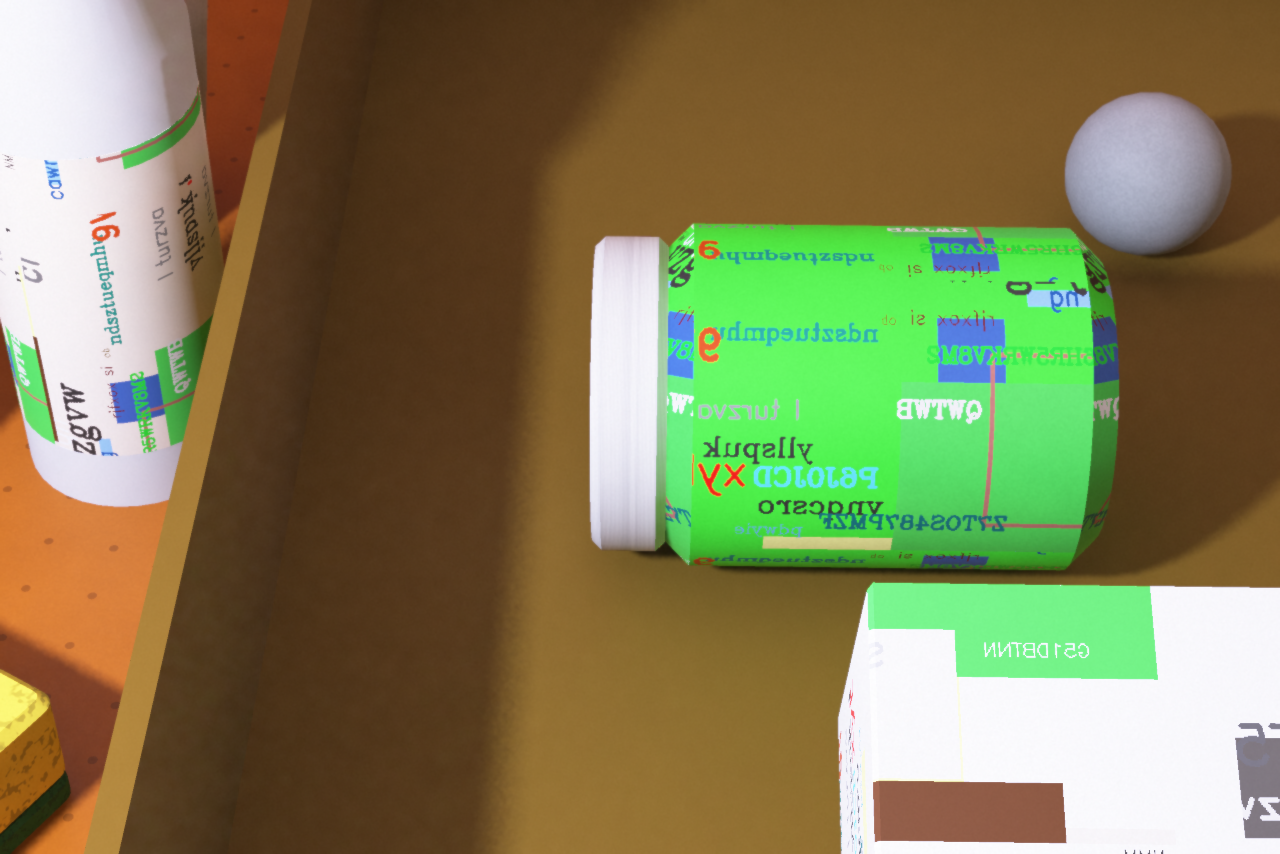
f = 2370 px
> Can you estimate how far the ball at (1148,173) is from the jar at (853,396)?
14.1 centimetres
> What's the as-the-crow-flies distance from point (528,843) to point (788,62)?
27.9 centimetres
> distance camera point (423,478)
52.5 centimetres
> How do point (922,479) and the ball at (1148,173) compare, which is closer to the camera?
Point (922,479)
